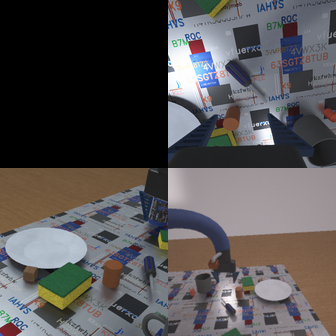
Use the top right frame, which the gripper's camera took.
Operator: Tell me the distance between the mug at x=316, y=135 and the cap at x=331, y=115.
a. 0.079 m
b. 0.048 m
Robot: a
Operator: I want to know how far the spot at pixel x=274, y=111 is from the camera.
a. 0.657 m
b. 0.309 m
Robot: b
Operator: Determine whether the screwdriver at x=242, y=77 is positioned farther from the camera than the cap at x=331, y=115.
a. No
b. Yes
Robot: a
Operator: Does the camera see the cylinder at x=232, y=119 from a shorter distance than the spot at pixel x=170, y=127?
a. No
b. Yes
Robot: b
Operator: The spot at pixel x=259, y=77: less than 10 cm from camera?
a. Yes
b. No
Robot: b
